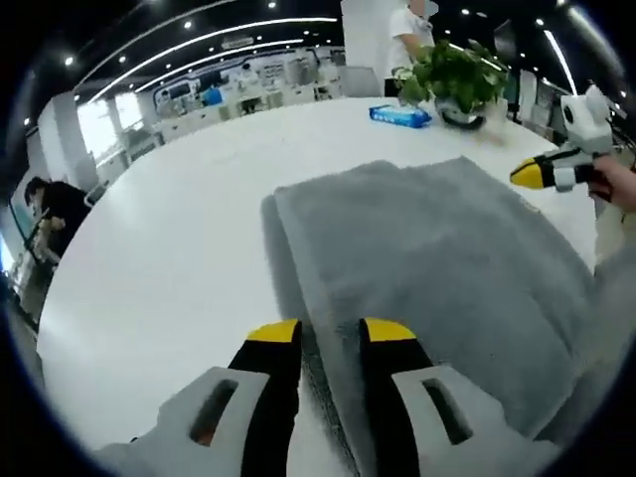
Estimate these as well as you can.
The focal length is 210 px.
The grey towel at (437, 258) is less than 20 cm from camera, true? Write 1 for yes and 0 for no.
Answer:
1
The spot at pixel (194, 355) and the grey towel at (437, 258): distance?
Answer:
Best guess: 21.6 cm.
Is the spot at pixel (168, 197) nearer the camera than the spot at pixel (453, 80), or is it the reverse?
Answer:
The spot at pixel (168, 197) is closest.
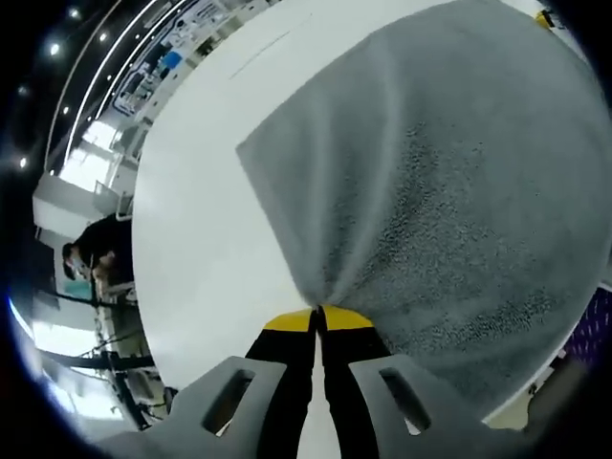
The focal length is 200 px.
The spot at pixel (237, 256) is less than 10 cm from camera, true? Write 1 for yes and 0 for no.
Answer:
0
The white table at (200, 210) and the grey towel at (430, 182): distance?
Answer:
Best guess: 24.4 cm.
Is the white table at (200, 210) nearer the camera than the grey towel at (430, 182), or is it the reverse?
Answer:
The grey towel is closest.
